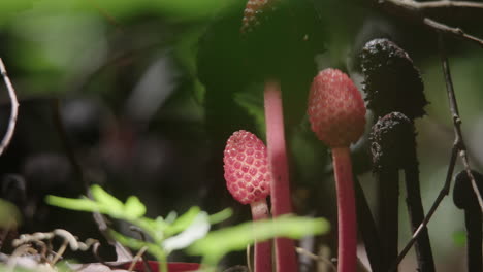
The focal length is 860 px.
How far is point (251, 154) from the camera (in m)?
0.32
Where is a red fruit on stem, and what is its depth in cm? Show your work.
Location: (335, 108)
Edges: (327, 69), (344, 145)
Span in pixels = √((344 - 327)² + (145 - 69)²) = 78 px
Physical span ≈ 2.8 cm
Distance = focal length · physical span / span in pixels = 860 · 2.8 / 78 = 30.9 cm
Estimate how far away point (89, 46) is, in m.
0.43
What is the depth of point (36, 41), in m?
0.42
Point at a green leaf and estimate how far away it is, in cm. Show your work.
Location: (253, 234)
Edges: (188, 249), (325, 219)
Span in pixels = √((325 - 188)² + (249 - 219)²) = 140 px
Physical span ≈ 3.7 cm
Distance = focal length · physical span / span in pixels = 860 · 3.7 / 140 = 22.7 cm
